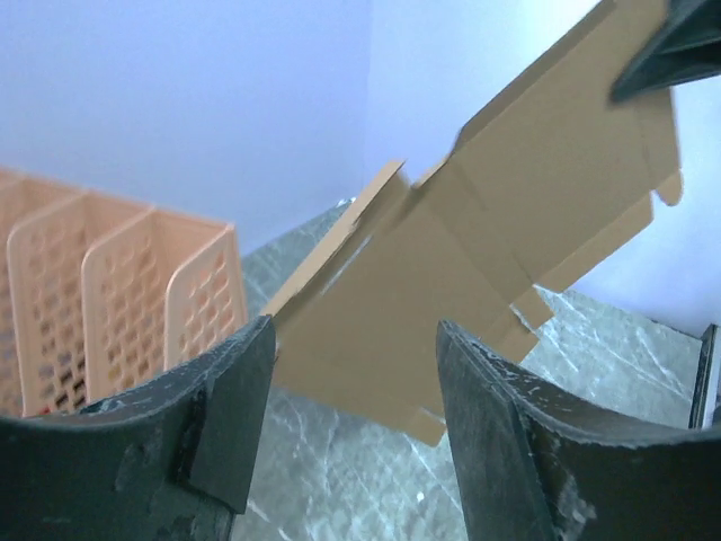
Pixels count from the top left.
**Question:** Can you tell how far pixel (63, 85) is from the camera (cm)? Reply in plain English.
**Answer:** Its depth is about 49.7 centimetres.

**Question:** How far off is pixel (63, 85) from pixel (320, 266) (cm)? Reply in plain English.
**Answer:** I get 43.6 centimetres.

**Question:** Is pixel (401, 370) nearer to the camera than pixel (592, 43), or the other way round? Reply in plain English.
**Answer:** It looks like pixel (592, 43) is nearer.

